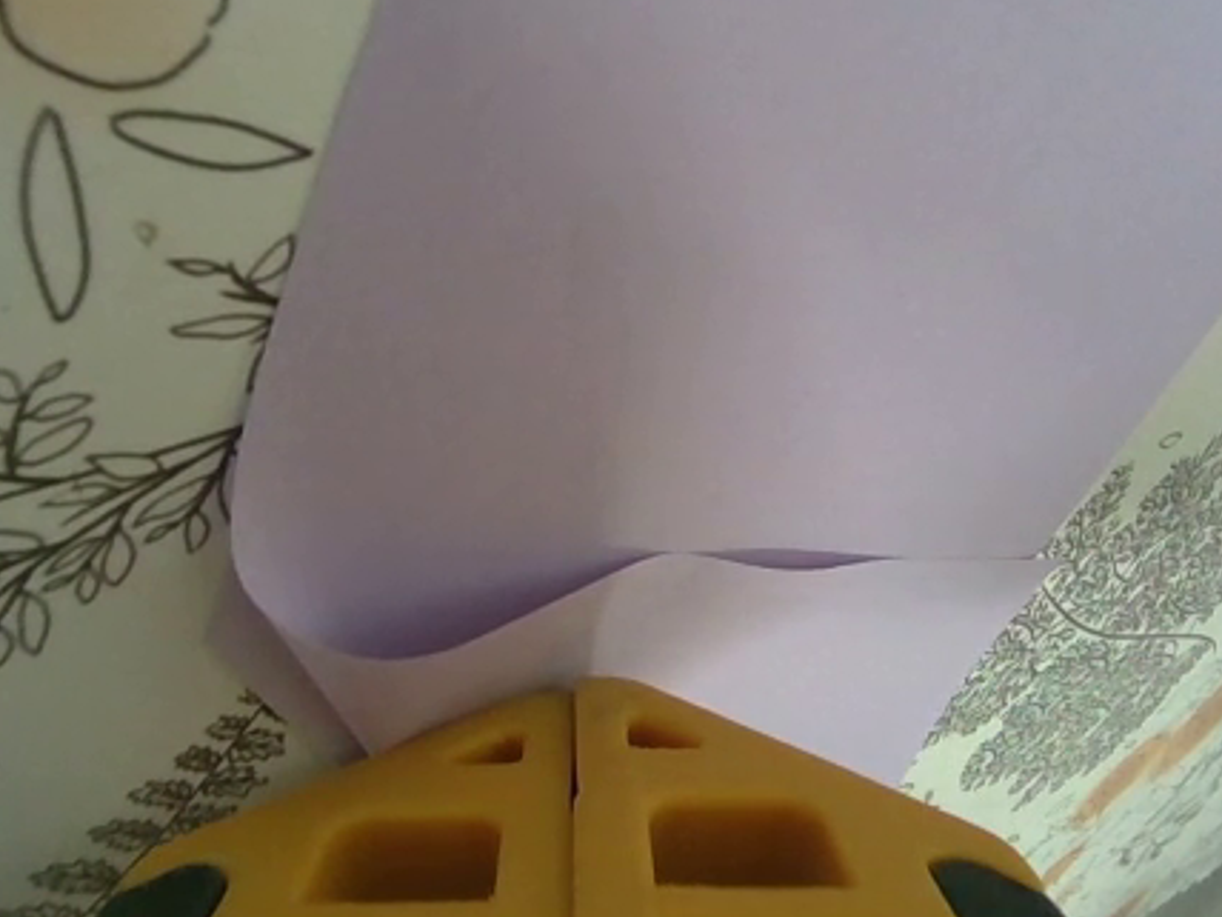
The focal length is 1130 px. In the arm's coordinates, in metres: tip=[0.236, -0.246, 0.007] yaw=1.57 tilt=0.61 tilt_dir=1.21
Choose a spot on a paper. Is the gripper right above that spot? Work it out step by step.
Paper: pixel (832, 112)
Where the gripper would land: (560, 722)
Error right in the picture ~ 0.021 m
Error up in the picture ~ 0.052 m
Picture right, in the arm's axes = (cos(yaw), sin(yaw)) = (cos(1.57), sin(1.57)) = (0.001, 1.000)
Picture up, in the arm's axes = (-sin(yaw), cos(yaw)) = (-1.000, 0.001)
Move = error right * picture right + error up * picture up = 0.021 * (0.001, 1.000) + 0.052 * (-1.000, 0.001) = (-0.052, 0.021) m
Goal = tip + move = (0.236, -0.246) + (-0.052, 0.021) = (0.184, -0.225) m
Length of the move = sqrt((-0.052)**2 + 0.021**2) = 0.056 m
Lined up (within 0.02 m)? 0.056 >= 0.02, so no
